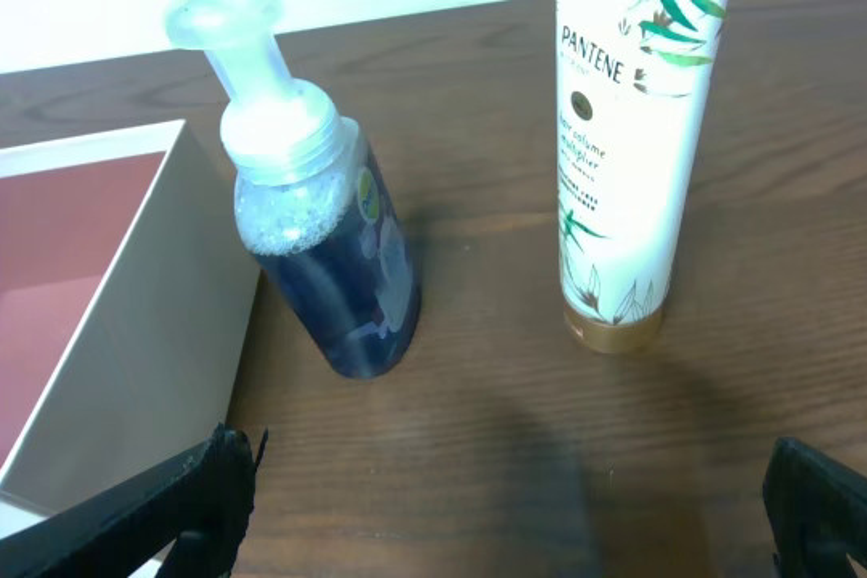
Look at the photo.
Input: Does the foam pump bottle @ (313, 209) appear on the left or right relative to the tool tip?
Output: Left for the foam pump bottle @ (313, 209).
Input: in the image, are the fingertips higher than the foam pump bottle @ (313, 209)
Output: No.
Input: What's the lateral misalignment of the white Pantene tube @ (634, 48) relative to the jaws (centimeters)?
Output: 3.4 cm right, roughly.
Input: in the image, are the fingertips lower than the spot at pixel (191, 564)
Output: No.
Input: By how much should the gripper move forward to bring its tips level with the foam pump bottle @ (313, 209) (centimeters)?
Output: 11.1 cm.
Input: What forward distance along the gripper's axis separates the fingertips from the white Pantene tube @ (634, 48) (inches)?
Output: 3.2 in ahead.
